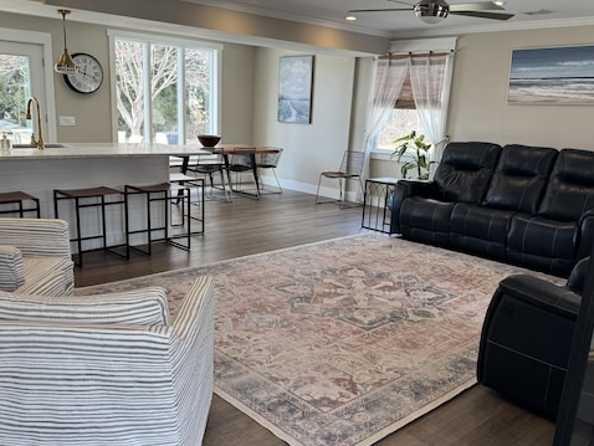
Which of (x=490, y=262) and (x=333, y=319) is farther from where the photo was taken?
(x=490, y=262)

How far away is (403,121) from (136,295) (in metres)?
6.53

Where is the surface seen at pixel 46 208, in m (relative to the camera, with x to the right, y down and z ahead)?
(-2.31, -0.14, 4.90)

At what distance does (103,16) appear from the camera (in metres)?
5.28

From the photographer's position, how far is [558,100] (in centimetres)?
614

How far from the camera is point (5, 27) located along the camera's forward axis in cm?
656

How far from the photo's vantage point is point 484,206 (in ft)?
18.9

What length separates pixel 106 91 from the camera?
24.9 ft

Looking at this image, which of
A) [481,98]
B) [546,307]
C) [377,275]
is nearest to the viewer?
[546,307]

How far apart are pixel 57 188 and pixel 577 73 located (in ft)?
18.3

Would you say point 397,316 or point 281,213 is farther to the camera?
point 281,213

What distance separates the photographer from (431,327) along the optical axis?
366 centimetres

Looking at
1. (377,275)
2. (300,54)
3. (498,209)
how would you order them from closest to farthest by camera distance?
(377,275) → (498,209) → (300,54)

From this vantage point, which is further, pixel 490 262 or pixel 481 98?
pixel 481 98

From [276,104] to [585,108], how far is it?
16.2 ft

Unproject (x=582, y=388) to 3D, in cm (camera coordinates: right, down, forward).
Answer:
(73, 42, 136)

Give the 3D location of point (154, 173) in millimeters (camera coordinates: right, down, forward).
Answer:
(-1493, -519, 5605)

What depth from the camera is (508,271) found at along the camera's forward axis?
5.04 metres

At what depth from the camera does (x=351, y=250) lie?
5.56m

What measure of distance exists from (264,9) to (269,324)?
4.07 m

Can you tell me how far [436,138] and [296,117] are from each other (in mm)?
2627

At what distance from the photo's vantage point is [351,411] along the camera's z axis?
2.57 m

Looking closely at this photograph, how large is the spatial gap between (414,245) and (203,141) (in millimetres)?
3152
